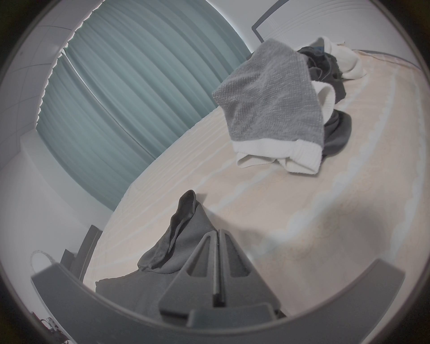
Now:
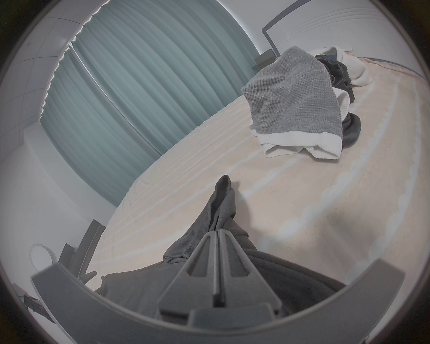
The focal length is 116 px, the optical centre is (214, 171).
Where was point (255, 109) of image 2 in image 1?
[228, 114]
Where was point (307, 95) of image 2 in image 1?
[281, 93]
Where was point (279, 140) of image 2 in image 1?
[250, 149]
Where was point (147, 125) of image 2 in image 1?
[140, 129]
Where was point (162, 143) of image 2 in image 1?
[156, 147]
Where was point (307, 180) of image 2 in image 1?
[275, 200]
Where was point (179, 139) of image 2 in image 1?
[171, 143]
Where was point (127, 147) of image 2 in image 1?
[122, 152]
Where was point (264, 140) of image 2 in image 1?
[237, 148]
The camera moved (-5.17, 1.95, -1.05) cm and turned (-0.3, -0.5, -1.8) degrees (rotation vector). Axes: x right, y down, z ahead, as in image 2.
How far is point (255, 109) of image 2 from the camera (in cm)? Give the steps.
Match in image 1: (228, 114)
Lens distortion: too large to triangulate
Depth: about 21.0 cm
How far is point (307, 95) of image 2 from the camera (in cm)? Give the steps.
Match in image 1: (281, 93)
Lens distortion: too large to triangulate
Depth: about 12.5 cm
